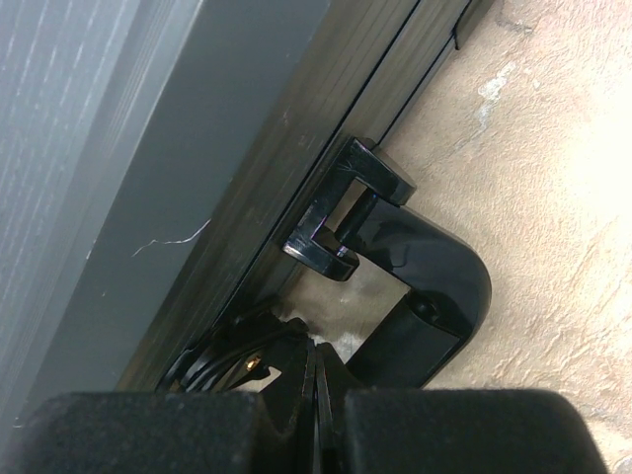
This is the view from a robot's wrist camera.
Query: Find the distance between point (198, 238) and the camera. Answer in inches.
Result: About 3.0 inches from the camera.
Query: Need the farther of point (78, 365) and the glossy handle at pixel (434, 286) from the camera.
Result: The glossy handle at pixel (434, 286) is further away.
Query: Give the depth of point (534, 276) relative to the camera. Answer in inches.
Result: Roughly 5.4 inches.
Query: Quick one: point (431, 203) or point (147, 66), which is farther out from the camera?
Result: Point (431, 203) is further away.
